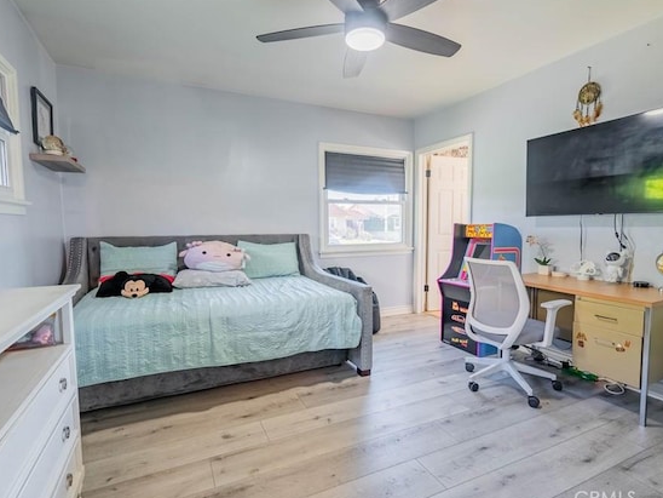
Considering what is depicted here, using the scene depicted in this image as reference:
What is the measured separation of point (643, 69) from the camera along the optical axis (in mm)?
2310

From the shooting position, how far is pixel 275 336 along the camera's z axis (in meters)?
2.41

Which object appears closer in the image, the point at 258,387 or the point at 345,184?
the point at 258,387

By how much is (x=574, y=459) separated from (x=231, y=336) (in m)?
2.00

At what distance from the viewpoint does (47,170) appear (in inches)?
107

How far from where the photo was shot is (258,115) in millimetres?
3658

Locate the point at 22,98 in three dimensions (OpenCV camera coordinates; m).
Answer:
(-2.01, -0.97, 2.30)

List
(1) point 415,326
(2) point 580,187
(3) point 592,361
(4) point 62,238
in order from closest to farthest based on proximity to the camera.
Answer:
(3) point 592,361 < (2) point 580,187 < (4) point 62,238 < (1) point 415,326

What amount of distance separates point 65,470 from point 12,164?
1.83 meters

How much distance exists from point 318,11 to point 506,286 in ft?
6.96

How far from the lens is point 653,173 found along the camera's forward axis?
7.02ft

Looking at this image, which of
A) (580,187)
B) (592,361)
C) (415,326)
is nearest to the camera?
(592,361)

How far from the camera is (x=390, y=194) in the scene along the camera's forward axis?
14.4ft

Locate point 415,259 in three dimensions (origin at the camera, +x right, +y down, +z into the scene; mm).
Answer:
(1097, 143, 4500)

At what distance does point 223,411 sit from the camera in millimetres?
2196

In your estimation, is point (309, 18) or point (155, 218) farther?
point (155, 218)

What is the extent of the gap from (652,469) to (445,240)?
3.17 metres

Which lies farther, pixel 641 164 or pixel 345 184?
pixel 345 184

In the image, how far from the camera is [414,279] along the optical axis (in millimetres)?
4511

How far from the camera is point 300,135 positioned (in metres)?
3.85

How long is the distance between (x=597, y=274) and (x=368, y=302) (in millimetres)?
1722

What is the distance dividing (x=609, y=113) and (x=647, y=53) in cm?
39

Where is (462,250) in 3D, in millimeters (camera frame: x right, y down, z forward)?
(1346, 13, 3533)
